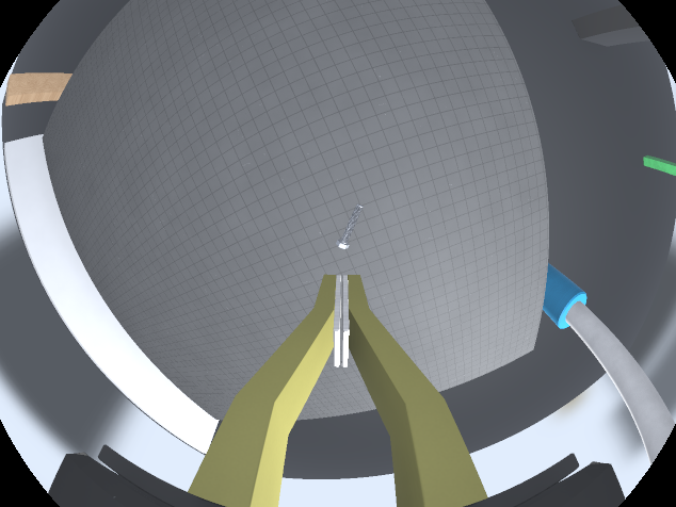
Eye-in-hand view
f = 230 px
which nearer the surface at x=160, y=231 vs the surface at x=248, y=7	The surface at x=248, y=7.
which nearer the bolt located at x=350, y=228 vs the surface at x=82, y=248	The bolt located at x=350, y=228.
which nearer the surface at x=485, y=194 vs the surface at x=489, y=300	The surface at x=485, y=194.
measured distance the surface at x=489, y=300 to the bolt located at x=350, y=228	0.24 metres.
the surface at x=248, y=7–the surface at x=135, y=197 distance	0.29 metres.
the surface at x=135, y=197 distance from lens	0.24 metres.
